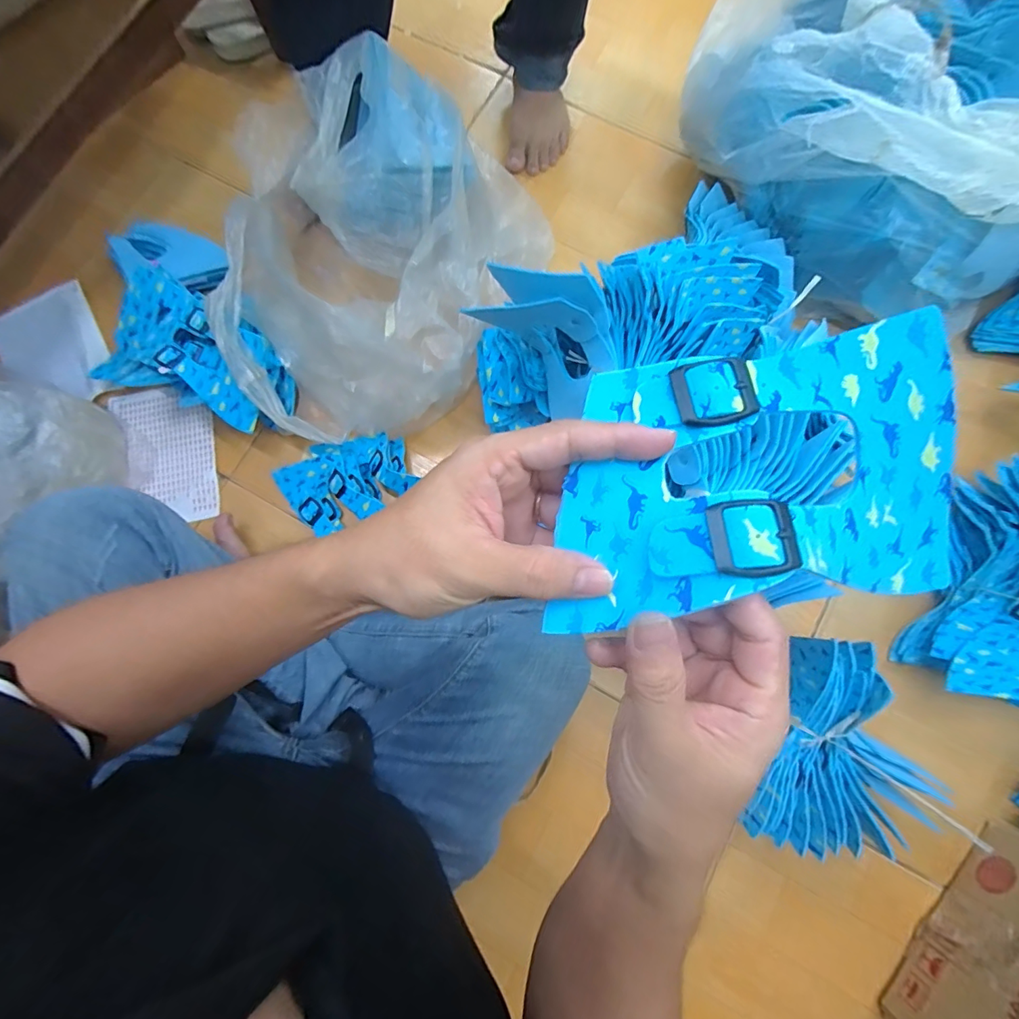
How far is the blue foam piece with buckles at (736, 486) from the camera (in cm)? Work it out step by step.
Endpoints: (562, 494), (956, 444)
Actual size ≈ 17.1 cm
Size in pixels = √((956 − 562)² + (494 − 444)²) = 397 px
Focal length ≈ 470 px
Depth = focal length × actual size / size in pixels = 470 × 17.1 / 397 = 20.2 cm
